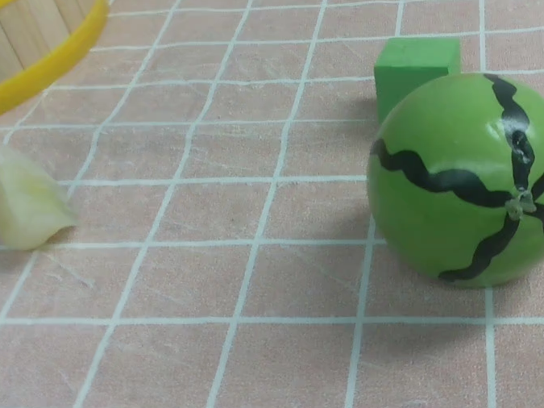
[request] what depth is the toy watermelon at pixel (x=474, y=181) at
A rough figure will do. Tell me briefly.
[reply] Roughly 0.23 m from the viewpoint.
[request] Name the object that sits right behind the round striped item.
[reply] a green block
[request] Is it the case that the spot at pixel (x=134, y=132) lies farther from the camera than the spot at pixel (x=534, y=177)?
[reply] Yep.
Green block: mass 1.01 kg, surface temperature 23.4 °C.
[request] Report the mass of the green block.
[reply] The green block has a mass of 1.01 kg.
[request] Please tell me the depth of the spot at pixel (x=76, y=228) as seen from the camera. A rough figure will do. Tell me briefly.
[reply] 0.35 m or so.
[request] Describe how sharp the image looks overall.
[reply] slightly soft and grainy
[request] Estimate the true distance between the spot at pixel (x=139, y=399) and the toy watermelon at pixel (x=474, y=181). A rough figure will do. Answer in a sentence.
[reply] They're about 0.14 m apart.
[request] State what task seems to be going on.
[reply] picking up or sorting tabletop objects
